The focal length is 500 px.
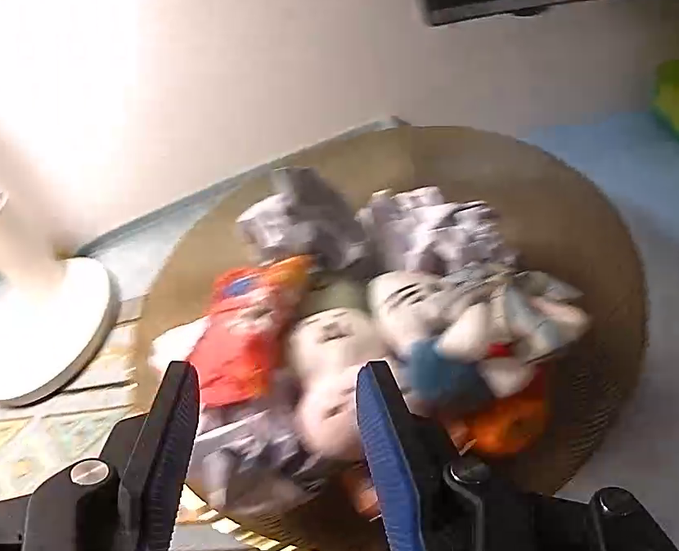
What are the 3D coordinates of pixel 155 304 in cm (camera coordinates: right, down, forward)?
(-10.8, 1.8, 28.3)

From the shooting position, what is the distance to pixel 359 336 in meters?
0.222

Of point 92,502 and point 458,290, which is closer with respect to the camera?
point 92,502

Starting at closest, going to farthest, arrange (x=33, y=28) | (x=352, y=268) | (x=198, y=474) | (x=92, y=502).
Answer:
(x=92, y=502), (x=198, y=474), (x=352, y=268), (x=33, y=28)

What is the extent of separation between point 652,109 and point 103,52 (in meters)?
0.483

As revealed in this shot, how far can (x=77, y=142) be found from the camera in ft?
1.224

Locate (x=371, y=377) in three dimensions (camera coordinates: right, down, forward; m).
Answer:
(0.008, 0.023, 0.113)

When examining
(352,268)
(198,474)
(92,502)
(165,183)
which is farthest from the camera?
(165,183)

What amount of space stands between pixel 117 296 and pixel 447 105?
32.0 cm

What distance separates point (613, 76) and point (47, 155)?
50.6 centimetres

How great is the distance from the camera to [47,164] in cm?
38.2

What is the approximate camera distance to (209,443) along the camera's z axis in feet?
0.643

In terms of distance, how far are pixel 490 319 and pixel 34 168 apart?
39.8 centimetres

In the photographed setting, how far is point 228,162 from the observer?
40.7cm

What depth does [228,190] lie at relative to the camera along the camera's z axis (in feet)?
1.393

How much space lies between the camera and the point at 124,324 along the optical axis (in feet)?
1.230

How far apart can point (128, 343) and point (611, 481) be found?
1.110 feet

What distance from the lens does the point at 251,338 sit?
0.689 ft

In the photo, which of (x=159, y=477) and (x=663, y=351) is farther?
(x=663, y=351)

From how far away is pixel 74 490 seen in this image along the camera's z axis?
2.61 inches

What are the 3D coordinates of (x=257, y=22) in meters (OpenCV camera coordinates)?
(-0.055, -0.181, 0.326)

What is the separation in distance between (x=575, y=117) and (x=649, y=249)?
0.521ft
